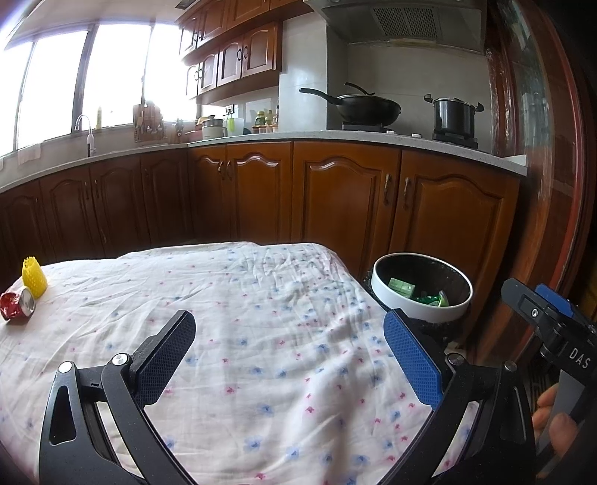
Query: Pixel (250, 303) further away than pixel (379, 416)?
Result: Yes.
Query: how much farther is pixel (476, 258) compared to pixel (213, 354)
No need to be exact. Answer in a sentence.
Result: My estimate is 352 millimeters.
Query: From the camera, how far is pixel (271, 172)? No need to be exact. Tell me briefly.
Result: Around 1010 millimeters.
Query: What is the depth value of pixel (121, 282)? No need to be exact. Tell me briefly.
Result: 348 millimeters, roughly.
